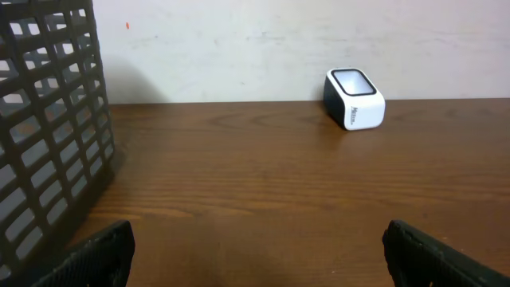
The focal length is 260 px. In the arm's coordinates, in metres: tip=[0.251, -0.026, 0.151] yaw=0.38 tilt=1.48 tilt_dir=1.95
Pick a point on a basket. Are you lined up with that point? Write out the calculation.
Basket: pixel (56, 127)
Going straight down, the gripper lands: below the picture
Gap right in the picture ≈ -0.184 m
Gap up in the picture ≈ 0.147 m
Picture right, in the arm's axes = (cos(yaw), sin(yaw)) = (cos(0.38), sin(0.38)) = (0.929, 0.371)
Picture up, in the arm's axes = (-sin(yaw), cos(yaw)) = (-0.371, 0.929)
Move = gap right * picture right + gap up * picture up = -0.184 * (0.929, 0.371) + 0.147 * (-0.371, 0.929) = (-0.225, 0.068) m
Goal = tip + move = (0.251, -0.026) + (-0.225, 0.068) = (0.026, 0.042) m
Distance to move = sqrt((-0.225)^2 + 0.068^2) = 0.235 m
Lined up (within 0.02 m)? 0.235 >= 0.02, so no
